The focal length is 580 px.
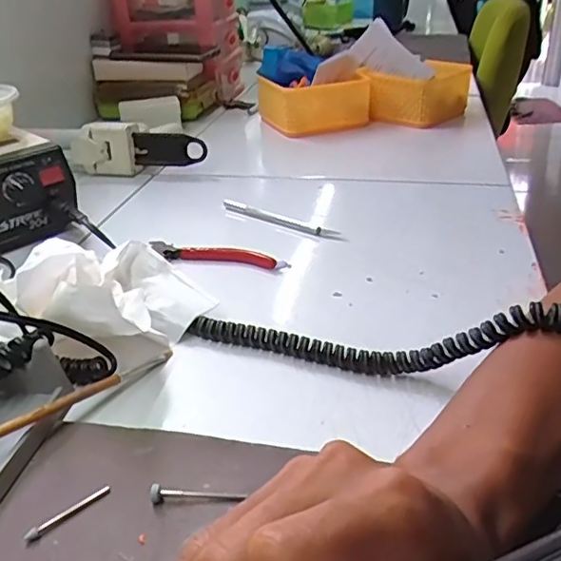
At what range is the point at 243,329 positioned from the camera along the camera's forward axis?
0.389 meters

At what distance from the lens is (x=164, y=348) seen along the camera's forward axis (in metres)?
0.394

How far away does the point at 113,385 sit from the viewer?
0.355 m

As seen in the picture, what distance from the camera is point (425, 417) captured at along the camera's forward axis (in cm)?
32.8

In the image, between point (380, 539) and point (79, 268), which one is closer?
point (380, 539)

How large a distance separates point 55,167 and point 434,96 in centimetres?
52.3

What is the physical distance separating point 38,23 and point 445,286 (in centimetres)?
86.1

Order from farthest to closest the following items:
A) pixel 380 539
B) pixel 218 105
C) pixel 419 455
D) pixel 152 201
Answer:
1. pixel 218 105
2. pixel 152 201
3. pixel 419 455
4. pixel 380 539

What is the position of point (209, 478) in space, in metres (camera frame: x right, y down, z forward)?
(-0.036, 0.100, 0.295)

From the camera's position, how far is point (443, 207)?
0.569 meters

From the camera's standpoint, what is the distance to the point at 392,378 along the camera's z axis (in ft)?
1.172

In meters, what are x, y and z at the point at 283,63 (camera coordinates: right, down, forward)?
(0.005, -0.305, 0.820)

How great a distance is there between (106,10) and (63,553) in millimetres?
887

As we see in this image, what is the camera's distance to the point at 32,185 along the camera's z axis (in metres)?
0.527

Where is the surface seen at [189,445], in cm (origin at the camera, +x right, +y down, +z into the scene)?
(-4.8, 8.8, 31.1)

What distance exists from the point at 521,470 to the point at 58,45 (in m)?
0.955

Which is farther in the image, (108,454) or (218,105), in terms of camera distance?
(218,105)

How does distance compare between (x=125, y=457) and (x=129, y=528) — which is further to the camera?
(x=125, y=457)

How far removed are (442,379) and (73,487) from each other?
214 millimetres

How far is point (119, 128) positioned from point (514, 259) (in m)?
0.448

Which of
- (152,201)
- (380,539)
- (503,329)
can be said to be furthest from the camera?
(152,201)

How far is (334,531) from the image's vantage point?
0.143 metres

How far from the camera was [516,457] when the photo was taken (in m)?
0.244
